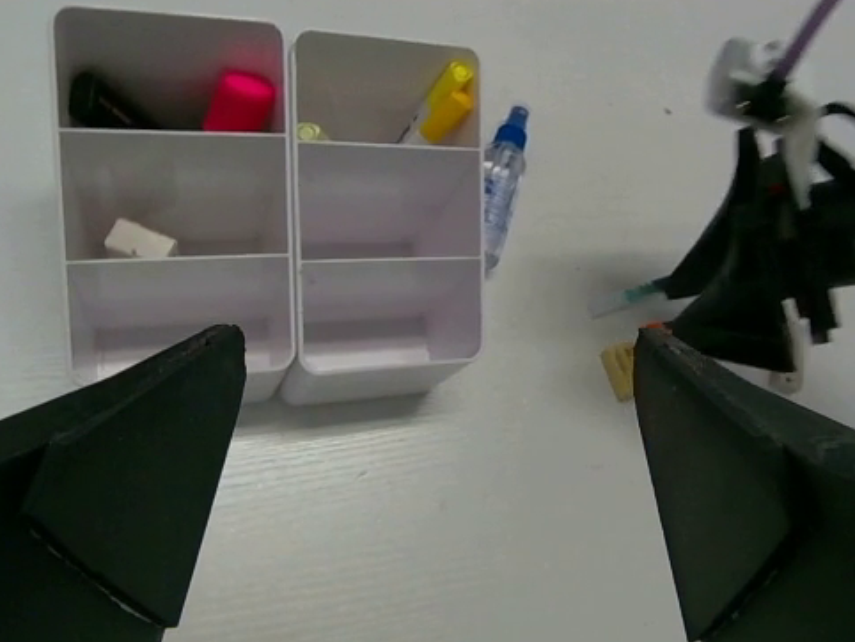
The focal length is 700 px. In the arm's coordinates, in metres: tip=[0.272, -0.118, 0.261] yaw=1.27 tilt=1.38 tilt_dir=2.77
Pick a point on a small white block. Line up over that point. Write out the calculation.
Small white block: at (141, 238)
Where the gripper would land: (276, 505)
Gap right in the image ≈ -0.086 m
Gap up in the image ≈ 0.109 m
Image right, in the arm's axes = (cos(yaw), sin(yaw)) = (cos(1.27), sin(1.27)) = (0.296, 0.955)
Image up, in the arm's axes = (-sin(yaw), cos(yaw)) = (-0.955, 0.296)
Move = gap right × image right + gap up × image up = -0.086 × (0.296, 0.955) + 0.109 × (-0.955, 0.296) = (-0.130, -0.050) m
New position = tip + move = (0.272, -0.118) + (-0.130, -0.050) = (0.142, -0.168) m
Distance to move = √((-0.130)² + (-0.050)²) = 0.139 m
Already lined up (within 0.02 m)? 0.139 ≥ 0.02, so no
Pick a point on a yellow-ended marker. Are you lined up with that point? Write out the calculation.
Yellow-ended marker: at (447, 98)
Where the gripper would land: (276, 505)
Gap right in the image ≈ 0.048 m
Gap up in the image ≈ 0.188 m
Image right, in the arm's axes = (cos(yaw), sin(yaw)) = (cos(1.27), sin(1.27)) = (0.296, 0.955)
Image up, in the arm's axes = (-sin(yaw), cos(yaw)) = (-0.955, 0.296)
Move = gap right × image right + gap up × image up = 0.048 × (0.296, 0.955) + 0.188 × (-0.955, 0.296) = (-0.165, 0.101) m
New position = tip + move = (0.272, -0.118) + (-0.165, 0.101) = (0.107, -0.017) m
Distance to move = √((-0.165)² + 0.101²) = 0.193 m
Lined up (within 0.02 m)? 0.193 ≥ 0.02, so no
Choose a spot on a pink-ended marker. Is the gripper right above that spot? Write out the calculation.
Pink-ended marker: at (240, 101)
Where the gripper would land: (276, 505)
Gap right in the image ≈ -0.053 m
Gap up in the image ≈ 0.167 m
Image right, in the arm's axes = (cos(yaw), sin(yaw)) = (cos(1.27), sin(1.27)) = (0.296, 0.955)
Image up, in the arm's axes = (-sin(yaw), cos(yaw)) = (-0.955, 0.296)
Move = gap right × image right + gap up × image up = -0.053 × (0.296, 0.955) + 0.167 × (-0.955, 0.296) = (-0.175, -0.001) m
New position = tip + move = (0.272, -0.118) + (-0.175, -0.001) = (0.097, -0.119) m
Distance to move = √((-0.175)² + (-0.001)²) = 0.175 m
Lined up (within 0.02 m)? 0.175 ≥ 0.02, so no
